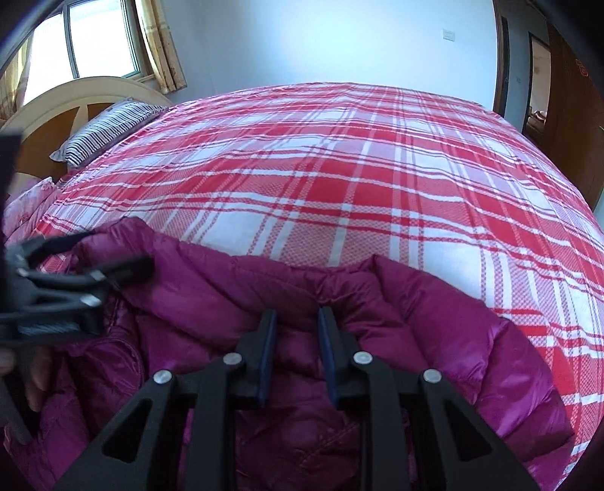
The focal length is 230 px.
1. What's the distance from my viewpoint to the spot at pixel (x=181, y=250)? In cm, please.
14.4 cm
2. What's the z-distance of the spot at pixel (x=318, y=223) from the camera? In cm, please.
16.5 cm
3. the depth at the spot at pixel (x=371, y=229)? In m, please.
0.156 m
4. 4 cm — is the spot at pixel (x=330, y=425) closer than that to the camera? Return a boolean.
False
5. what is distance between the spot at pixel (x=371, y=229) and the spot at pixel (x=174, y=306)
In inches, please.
5.4 in
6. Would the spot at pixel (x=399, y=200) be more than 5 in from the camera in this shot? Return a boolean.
True
